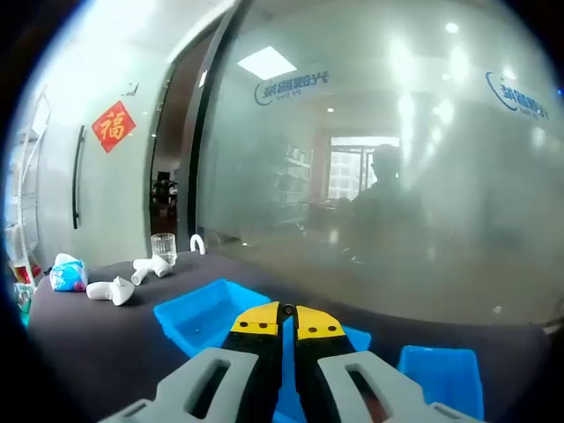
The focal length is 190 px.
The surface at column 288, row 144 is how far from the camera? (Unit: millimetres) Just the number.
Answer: 438
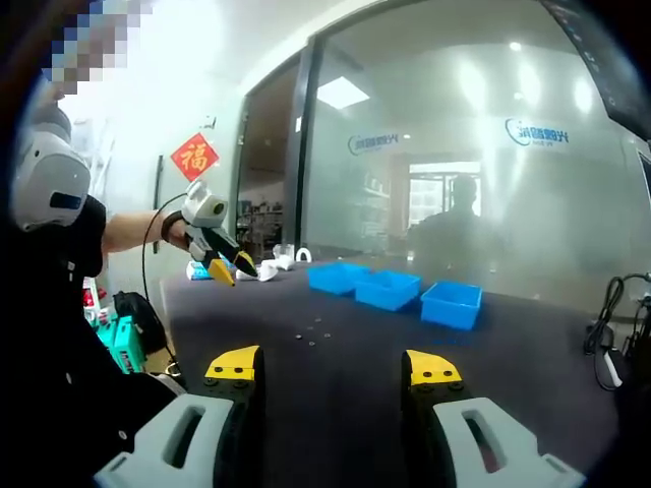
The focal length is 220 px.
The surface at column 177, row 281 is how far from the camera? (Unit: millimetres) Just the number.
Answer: 536
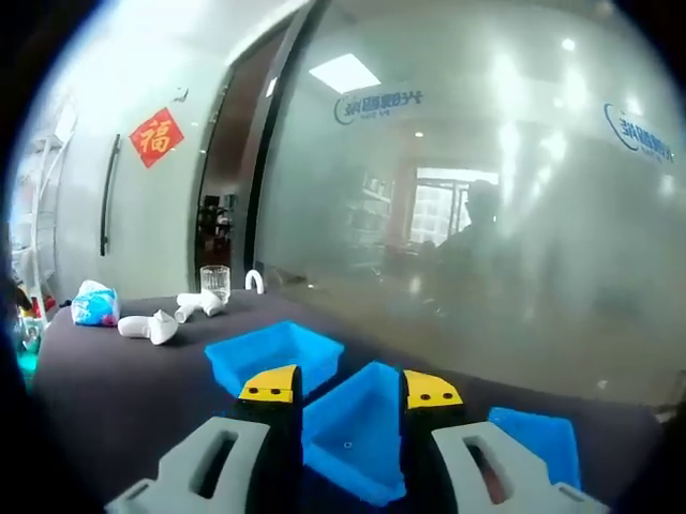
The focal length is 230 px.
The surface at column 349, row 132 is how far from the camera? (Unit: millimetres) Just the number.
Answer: 483
